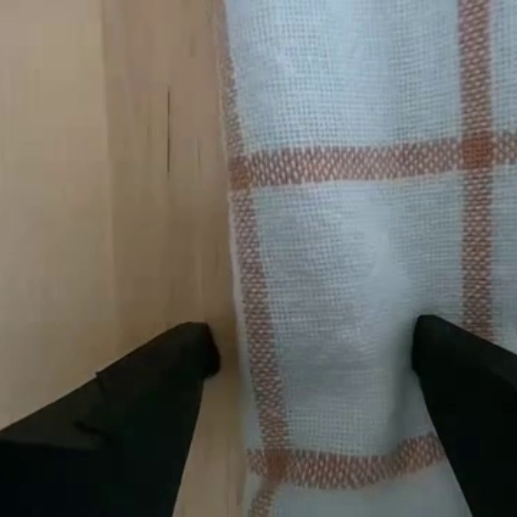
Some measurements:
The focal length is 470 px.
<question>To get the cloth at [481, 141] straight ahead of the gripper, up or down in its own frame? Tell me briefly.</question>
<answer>The gripper should go up.</answer>
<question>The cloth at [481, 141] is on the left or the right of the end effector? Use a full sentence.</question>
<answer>Relative to the end effector, the cloth at [481, 141] falls on the right.</answer>
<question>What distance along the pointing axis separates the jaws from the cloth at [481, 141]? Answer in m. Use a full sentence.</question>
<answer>The gripper's remaining advance to be level with the cloth at [481, 141] is 0.005 m.</answer>
